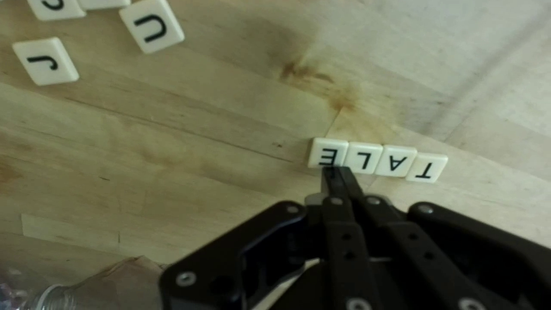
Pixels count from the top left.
Jaw opening for the separate tile located at (429, 162) in millimeters? Leave out the unit. Answer: 19
please estimate depth for the separate tile located at (429, 162)
[millimeters] Leave out the unit. Answer: 176
